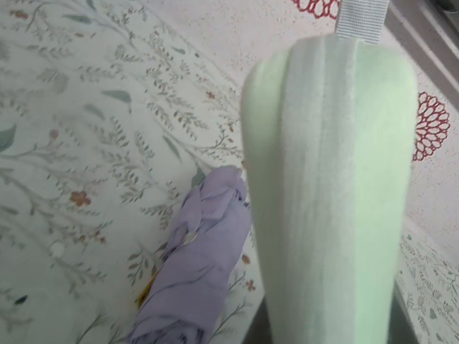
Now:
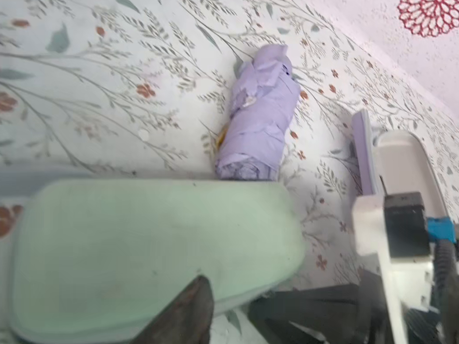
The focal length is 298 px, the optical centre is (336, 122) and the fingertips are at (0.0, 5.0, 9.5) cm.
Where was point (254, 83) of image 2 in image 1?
[198, 215]
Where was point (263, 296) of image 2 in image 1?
out of view
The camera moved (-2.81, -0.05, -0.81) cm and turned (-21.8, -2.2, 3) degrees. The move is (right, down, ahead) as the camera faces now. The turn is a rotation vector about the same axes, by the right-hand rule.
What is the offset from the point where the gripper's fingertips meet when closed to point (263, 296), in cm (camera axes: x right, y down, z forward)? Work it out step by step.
Same point in image 1: out of view, so can't triangulate
Depth by eye ≈ 21.7 cm
Right of the camera ≈ -5.3 cm
Down from the camera ≈ 11.9 cm
From the fingertips = (right, down, depth) - fingertips = (-5.3, 11.9, 21.7) - (0.0, 5.0, 9.5) = (-5.3, 6.9, 12.2) cm
Would closing now pinch that exact spot? no
